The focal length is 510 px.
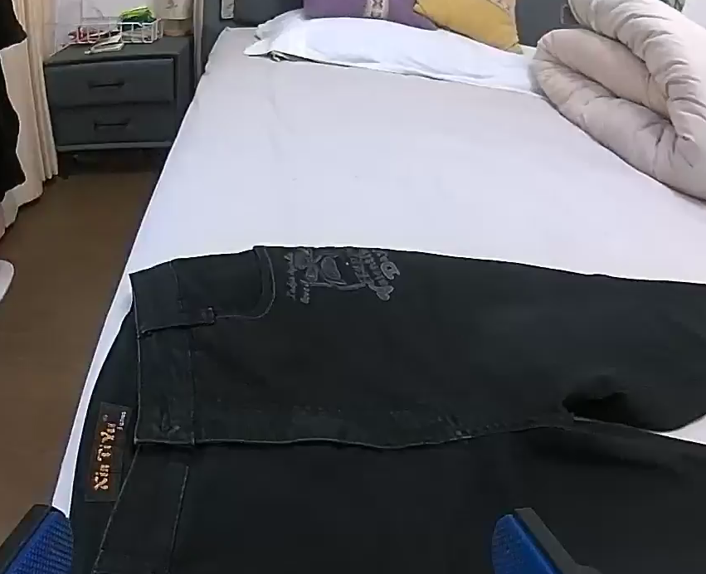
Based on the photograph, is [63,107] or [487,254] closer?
[487,254]

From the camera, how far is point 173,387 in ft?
1.07

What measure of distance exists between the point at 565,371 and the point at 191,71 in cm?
180.4

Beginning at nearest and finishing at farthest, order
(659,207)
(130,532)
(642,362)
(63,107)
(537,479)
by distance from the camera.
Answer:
(130,532), (537,479), (642,362), (659,207), (63,107)

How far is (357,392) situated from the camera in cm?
35.8

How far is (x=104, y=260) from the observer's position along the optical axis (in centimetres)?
150.9

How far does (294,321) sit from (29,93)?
161.0 cm

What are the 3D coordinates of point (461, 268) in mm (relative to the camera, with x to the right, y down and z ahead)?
(113, -21, 528)

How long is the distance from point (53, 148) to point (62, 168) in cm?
22.3

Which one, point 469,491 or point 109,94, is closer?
point 469,491

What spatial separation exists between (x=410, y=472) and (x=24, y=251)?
1.66 metres

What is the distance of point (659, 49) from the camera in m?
0.99

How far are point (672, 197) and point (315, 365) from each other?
103.4cm

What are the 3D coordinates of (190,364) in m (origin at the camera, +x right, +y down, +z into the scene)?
(-0.114, 0.053, 0.347)

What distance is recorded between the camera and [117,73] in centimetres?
162.4

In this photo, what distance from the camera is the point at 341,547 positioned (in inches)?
10.20

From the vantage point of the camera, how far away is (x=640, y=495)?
32.1 cm

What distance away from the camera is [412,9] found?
1.61 metres

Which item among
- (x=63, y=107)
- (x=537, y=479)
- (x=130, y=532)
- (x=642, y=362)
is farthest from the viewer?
(x=63, y=107)

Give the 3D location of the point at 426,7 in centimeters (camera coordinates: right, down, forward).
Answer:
(28.6, -99.8, 162.8)

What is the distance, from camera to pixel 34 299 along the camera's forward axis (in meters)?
1.32

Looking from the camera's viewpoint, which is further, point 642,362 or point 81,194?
point 81,194

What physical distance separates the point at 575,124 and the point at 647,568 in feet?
4.27
